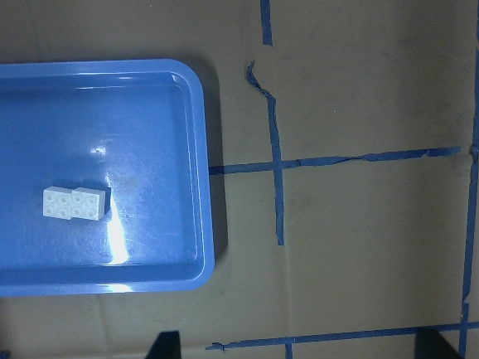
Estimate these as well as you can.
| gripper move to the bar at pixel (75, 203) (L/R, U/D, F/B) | left 9.2 inches, up 1.0 inches, forward 11.3 inches |
